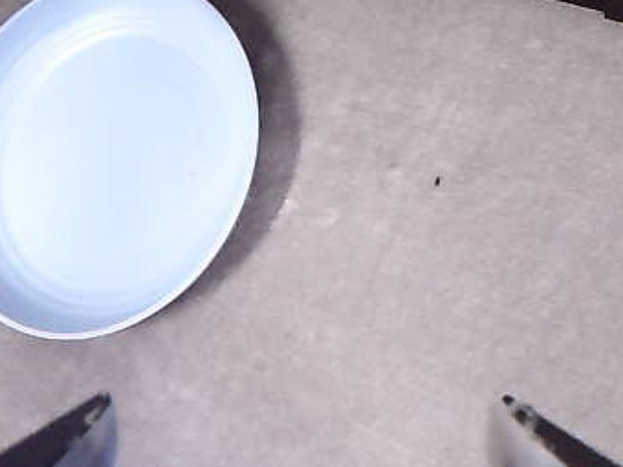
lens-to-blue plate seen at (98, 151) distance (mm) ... 464
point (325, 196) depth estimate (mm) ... 412
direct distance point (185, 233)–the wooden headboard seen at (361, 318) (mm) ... can't see any wooden headboard
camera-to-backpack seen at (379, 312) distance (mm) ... backpack not visible
